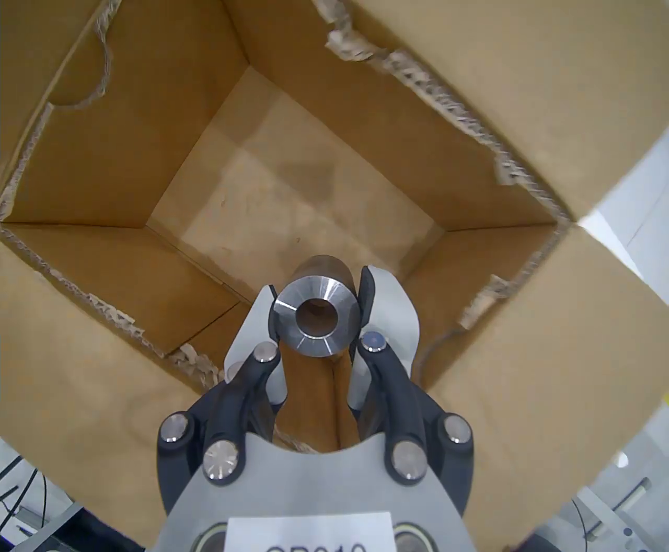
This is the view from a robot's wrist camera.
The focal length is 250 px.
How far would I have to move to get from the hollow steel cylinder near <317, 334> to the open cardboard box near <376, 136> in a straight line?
~19.9 centimetres
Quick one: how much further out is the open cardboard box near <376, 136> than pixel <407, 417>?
About 15.9 centimetres further away.
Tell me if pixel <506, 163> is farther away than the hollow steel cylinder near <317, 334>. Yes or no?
Yes.
